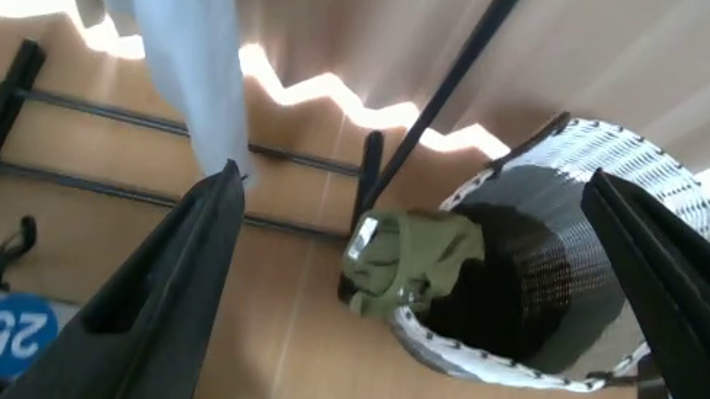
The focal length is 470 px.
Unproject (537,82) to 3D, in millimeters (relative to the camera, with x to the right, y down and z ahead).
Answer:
(326, -208, 818)

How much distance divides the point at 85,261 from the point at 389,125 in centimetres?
60.8

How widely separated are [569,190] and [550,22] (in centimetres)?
26.9

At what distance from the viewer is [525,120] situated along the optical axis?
3.090 ft

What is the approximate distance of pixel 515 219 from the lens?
87.1 cm

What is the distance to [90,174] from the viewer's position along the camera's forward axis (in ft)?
2.748

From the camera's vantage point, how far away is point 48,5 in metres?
0.856

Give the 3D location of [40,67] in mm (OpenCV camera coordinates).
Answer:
(-558, -234, 864)

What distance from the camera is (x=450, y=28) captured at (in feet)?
2.421

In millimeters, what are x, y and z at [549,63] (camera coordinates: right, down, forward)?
(325, -226, 766)

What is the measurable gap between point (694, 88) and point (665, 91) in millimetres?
48

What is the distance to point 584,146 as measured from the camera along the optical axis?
0.678 meters

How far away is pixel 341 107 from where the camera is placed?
974 millimetres

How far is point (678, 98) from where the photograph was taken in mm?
803

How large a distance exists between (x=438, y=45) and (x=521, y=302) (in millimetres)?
543

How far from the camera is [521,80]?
0.823 metres

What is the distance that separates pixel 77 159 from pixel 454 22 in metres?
0.676

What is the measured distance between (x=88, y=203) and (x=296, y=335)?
425mm
